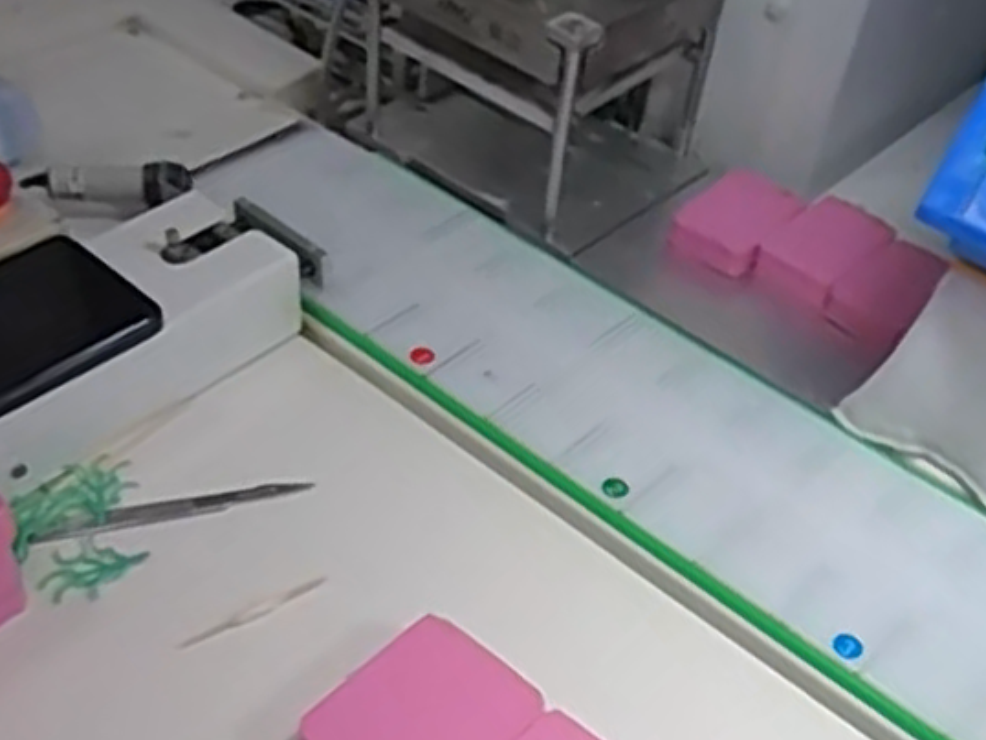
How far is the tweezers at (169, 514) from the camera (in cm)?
48.2
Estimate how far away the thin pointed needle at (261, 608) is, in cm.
44.9
